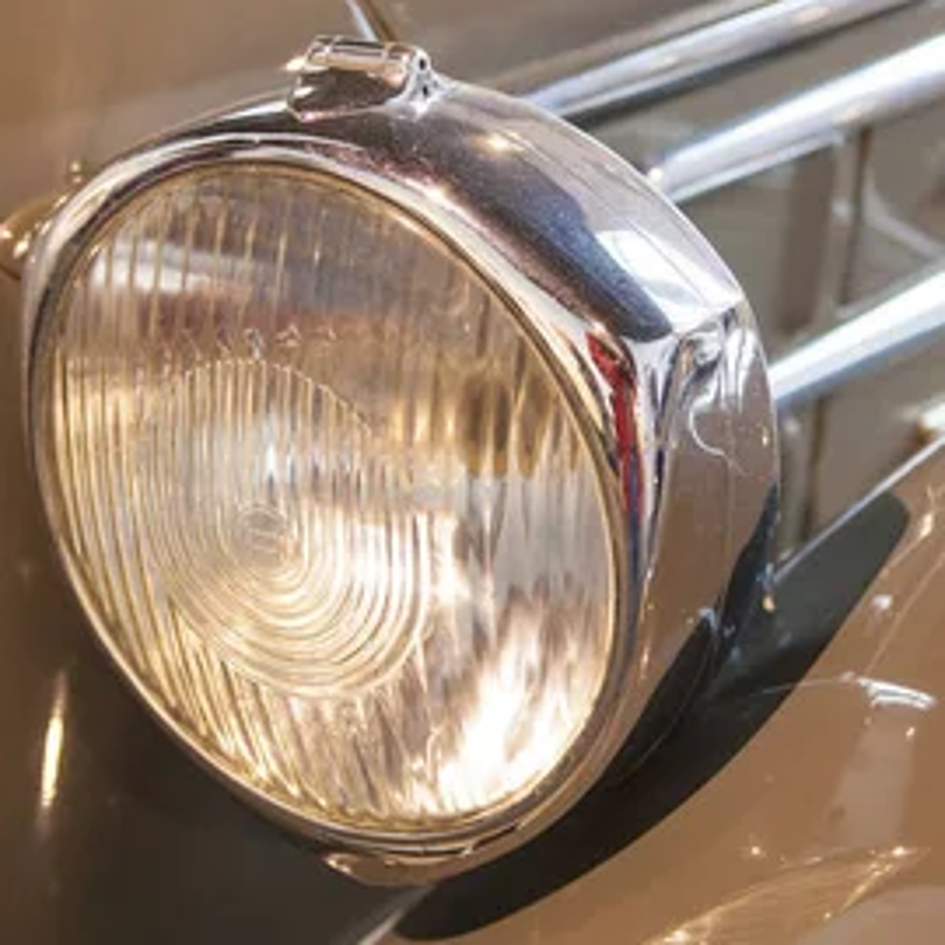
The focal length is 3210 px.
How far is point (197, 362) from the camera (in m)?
1.044
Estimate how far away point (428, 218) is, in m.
0.997
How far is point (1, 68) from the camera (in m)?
1.115
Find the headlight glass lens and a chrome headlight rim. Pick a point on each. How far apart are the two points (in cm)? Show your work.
Headlight glass lens: at (327, 502), depth ≈ 104.4 cm
Chrome headlight rim: at (554, 337), depth ≈ 99.4 cm
Offset in the image plane ≈ 9.4 cm
Depth offset = 104.4 - 99.4 = 5.0 cm
Straight-line distance = sqrt(offset in the image plane^2 + depth offset^2) = sqrt(9.4^2 + 5.0^2) = 10.6 cm
